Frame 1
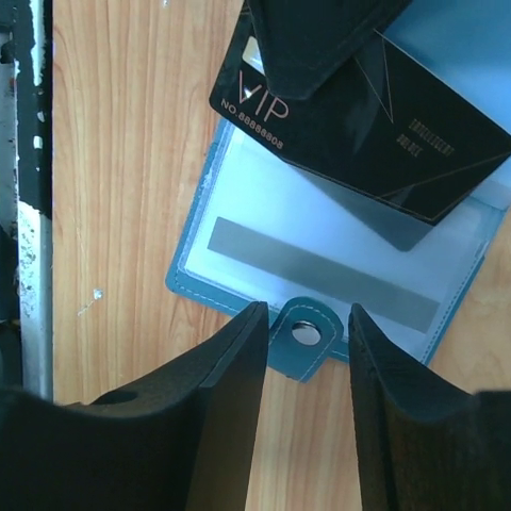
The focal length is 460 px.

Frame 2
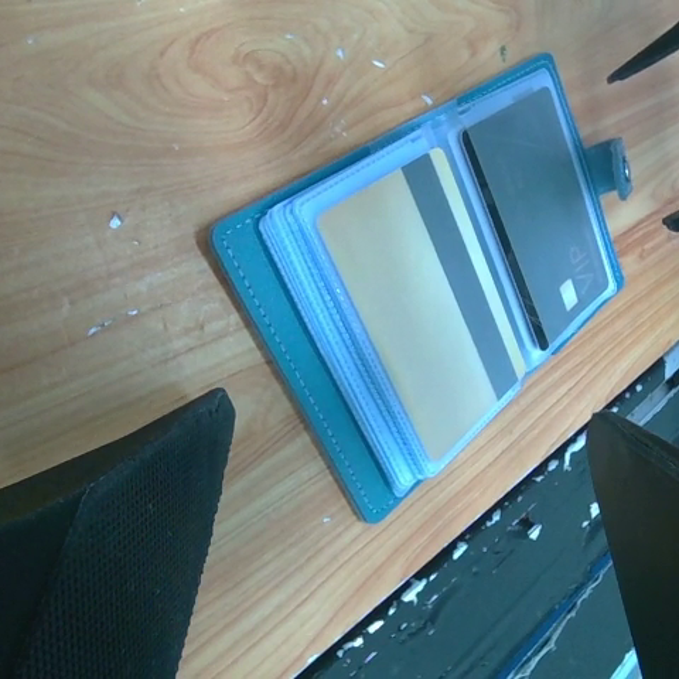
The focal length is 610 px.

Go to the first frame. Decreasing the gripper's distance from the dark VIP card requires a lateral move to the right.
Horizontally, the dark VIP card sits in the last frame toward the right.
